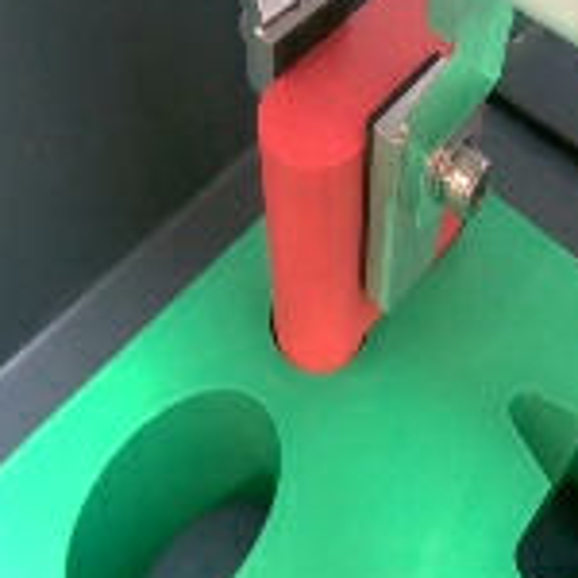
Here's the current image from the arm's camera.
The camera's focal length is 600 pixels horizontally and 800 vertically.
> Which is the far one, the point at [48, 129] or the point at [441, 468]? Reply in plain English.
Looking at the point at [48, 129] and the point at [441, 468], the one further back is the point at [48, 129].
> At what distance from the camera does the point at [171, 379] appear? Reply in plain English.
From the lens, the point at [171, 379] is about 6.2 inches away.
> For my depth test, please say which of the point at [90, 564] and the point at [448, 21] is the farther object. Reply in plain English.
Between the point at [90, 564] and the point at [448, 21], the one lying at greater depth is the point at [90, 564].
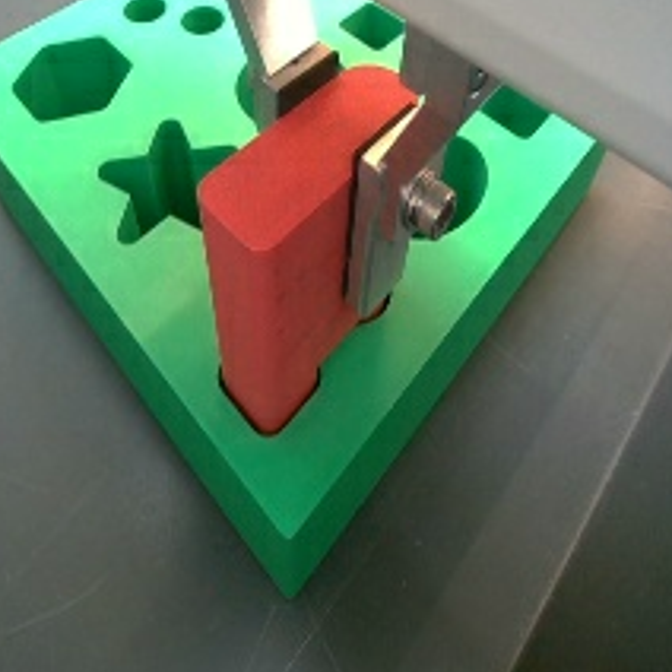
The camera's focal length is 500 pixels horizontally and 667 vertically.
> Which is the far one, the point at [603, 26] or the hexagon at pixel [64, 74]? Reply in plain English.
Looking at the point at [603, 26] and the hexagon at pixel [64, 74], the one further back is the hexagon at pixel [64, 74].
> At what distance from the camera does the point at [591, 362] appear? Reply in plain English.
From the lens, the point at [591, 362] is about 9.0 inches away.
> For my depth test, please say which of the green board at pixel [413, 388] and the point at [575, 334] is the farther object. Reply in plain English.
Between the green board at pixel [413, 388] and the point at [575, 334], the one lying at greater depth is the point at [575, 334].
